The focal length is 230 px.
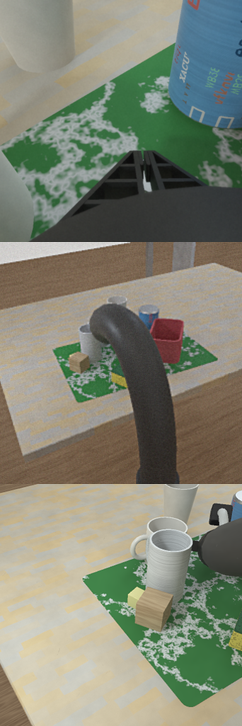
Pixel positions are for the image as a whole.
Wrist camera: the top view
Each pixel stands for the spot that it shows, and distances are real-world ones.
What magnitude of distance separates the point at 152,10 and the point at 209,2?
0.643 feet

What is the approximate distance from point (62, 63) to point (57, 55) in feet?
0.034

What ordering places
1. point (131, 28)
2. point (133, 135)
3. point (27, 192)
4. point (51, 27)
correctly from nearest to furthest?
point (27, 192) → point (133, 135) → point (51, 27) → point (131, 28)

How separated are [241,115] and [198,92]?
0.031 meters

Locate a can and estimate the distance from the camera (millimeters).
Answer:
(229, 60), 120 millimeters

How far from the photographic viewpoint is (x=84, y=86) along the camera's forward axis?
0.640 feet

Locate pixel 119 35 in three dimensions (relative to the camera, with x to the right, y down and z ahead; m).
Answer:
(-0.002, -0.092, 0.250)

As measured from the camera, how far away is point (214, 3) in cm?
10.8

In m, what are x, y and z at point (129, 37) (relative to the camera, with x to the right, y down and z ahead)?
(0.009, -0.088, 0.247)

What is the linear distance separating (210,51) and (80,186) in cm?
10.3

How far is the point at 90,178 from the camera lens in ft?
0.455

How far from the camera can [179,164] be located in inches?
5.64

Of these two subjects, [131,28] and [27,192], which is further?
[131,28]

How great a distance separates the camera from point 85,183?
0.136 meters

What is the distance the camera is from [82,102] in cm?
18.1

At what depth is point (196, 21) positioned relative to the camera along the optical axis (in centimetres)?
12.1

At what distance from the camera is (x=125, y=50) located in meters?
0.231
